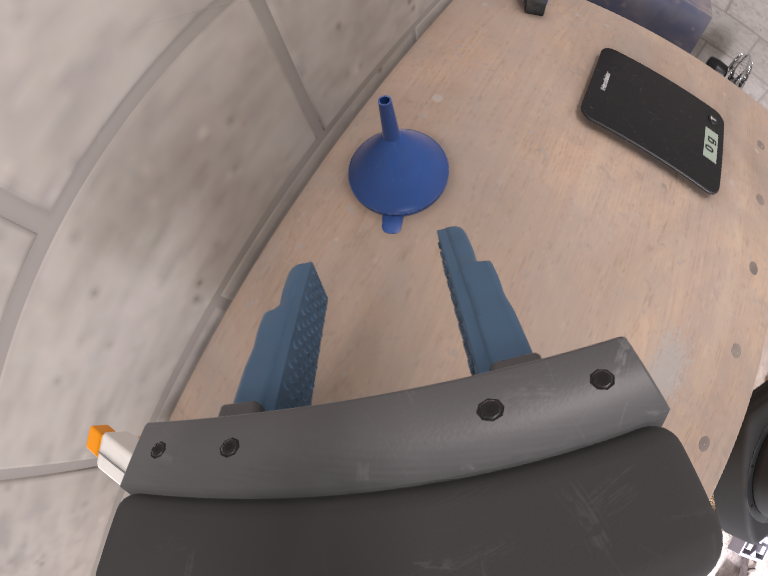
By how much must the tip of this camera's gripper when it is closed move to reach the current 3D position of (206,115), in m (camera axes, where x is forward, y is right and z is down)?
(0.103, -0.138, -0.127)

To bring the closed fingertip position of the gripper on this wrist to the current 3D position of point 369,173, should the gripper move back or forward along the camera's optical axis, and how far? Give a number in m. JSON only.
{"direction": "forward", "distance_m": 0.231}

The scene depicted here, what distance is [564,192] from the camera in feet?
1.283

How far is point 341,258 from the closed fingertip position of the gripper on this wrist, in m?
0.256

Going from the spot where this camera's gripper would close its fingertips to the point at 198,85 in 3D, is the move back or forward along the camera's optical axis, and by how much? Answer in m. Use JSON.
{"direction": "forward", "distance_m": 0.078}

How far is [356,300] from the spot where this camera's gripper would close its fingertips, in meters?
0.241

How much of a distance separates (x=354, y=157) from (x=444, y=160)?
10.2cm

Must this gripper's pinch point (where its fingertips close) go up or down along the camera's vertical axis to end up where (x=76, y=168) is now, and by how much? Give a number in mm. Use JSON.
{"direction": "up", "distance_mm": 67}

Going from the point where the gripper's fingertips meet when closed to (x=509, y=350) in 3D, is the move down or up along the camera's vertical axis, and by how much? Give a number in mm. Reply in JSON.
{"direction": "down", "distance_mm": 24}

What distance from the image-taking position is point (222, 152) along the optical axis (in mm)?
296

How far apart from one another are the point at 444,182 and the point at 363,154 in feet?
0.305

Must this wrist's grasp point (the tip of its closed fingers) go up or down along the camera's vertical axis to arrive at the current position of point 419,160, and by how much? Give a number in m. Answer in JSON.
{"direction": "up", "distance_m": 0.121}

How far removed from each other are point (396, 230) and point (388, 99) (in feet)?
0.467

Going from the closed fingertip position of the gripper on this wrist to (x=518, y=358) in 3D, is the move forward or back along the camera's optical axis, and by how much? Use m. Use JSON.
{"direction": "back", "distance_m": 0.073}

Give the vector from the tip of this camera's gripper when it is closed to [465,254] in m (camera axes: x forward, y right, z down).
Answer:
(-0.029, 0.029, -0.002)

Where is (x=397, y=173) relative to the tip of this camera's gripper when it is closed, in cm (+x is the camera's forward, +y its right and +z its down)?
(21.7, 1.5, -10.6)

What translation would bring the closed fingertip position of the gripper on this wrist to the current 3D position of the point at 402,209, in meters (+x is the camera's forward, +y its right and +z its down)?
(0.244, 0.021, -0.074)

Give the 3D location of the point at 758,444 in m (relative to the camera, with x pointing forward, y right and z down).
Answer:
(0.304, 0.506, 0.212)

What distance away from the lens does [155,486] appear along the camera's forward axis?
0.202ft

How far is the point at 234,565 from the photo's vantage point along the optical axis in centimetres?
4.5
